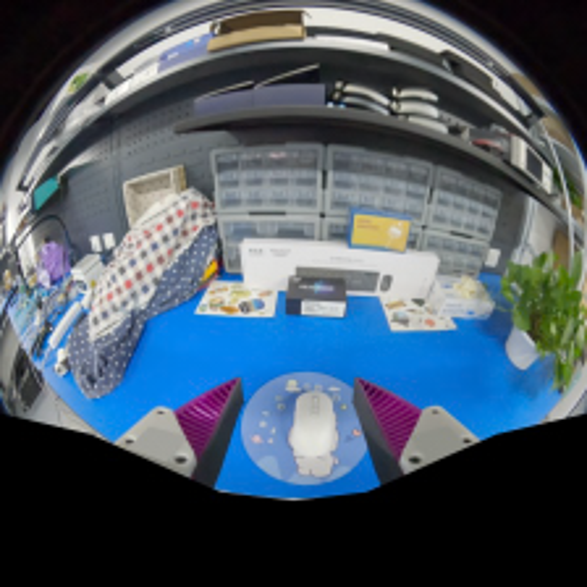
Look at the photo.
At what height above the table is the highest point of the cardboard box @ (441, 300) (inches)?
2.9 inches.
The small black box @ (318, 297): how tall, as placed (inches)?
2.2 inches.
